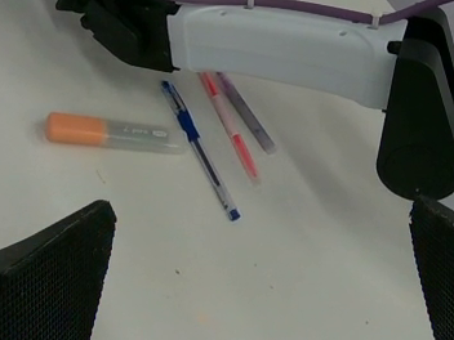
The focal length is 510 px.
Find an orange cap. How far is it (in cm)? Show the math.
Position in the image: (63, 128)
Opposite edges: (45, 126), (107, 132)
Size in the image = √((107 − 45)² + (132 − 126)²) = 62 px
True size ≈ 4.7 cm
Depth = focal length × true size / size in the image = 510 × 4.7 / 62 = 38.7 cm
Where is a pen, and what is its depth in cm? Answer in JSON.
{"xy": [174, 99], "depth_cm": 47.9}
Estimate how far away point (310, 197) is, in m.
0.501
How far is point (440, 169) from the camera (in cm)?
36.7
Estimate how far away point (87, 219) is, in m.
0.128
